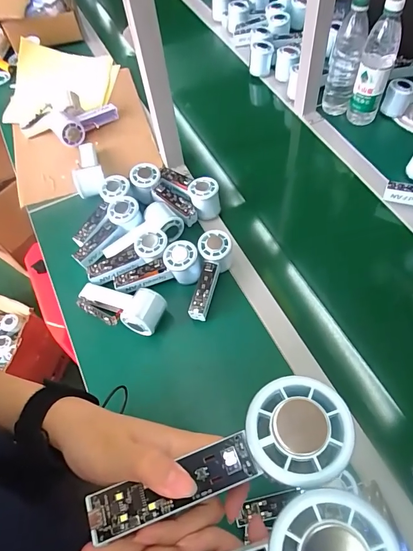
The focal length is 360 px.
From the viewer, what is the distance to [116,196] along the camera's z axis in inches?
27.53

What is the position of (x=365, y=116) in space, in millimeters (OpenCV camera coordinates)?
(355, -350, 819)

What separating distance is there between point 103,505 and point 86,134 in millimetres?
847

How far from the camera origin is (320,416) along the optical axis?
187 millimetres

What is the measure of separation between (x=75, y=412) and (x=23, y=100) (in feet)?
3.312

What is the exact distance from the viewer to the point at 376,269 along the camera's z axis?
1066mm

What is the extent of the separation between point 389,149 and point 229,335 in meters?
0.611

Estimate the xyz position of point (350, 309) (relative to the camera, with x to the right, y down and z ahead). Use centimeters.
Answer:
(49.3, 11.7, 119.1)

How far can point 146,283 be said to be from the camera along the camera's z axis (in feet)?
2.050

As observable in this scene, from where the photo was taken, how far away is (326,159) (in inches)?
36.83

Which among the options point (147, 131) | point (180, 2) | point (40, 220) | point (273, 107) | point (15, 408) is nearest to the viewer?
point (15, 408)

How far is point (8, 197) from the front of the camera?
4.112ft

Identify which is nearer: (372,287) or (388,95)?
(388,95)

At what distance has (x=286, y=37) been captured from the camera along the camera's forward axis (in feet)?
3.248

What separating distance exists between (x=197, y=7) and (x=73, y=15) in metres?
0.371

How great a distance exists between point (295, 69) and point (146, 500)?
0.918m

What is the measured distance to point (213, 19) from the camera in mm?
1139

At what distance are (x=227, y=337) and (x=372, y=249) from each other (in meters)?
0.602

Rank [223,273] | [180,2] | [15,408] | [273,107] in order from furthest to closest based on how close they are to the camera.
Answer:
[180,2]
[273,107]
[223,273]
[15,408]

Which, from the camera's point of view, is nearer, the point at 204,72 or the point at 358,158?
the point at 358,158

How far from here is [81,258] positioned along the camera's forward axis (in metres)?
0.658

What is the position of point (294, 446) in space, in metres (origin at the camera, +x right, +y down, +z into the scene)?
(0.047, 0.091, 0.179)

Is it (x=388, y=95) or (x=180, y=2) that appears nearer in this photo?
(x=388, y=95)
